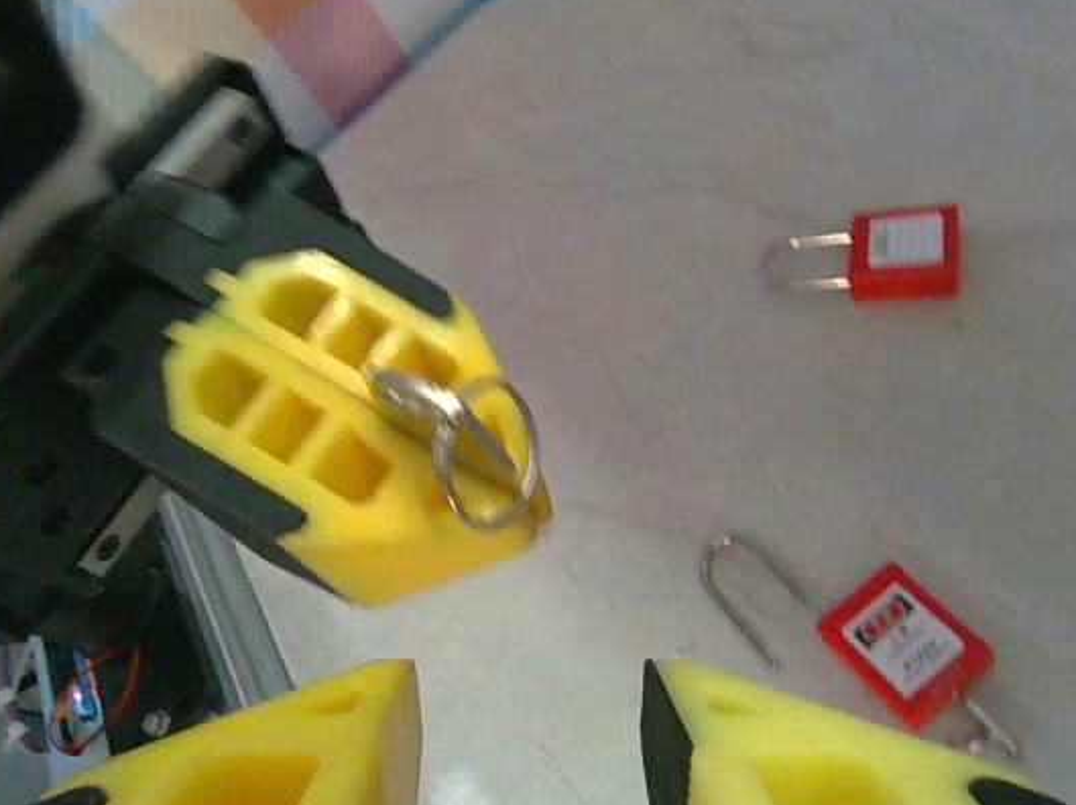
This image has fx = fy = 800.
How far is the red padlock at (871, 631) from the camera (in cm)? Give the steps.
Physical size ≈ 4.3 cm
Endpoints: (855, 672), (900, 565)
Size in the image = √((900 - 855)² + (672 - 565)²) = 116 px
Distance from the camera = focal length · physical size / size in the image = 800 · 4.3 / 116 = 29.7 cm
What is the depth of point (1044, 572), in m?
0.288
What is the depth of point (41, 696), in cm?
46.6
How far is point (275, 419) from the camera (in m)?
0.125
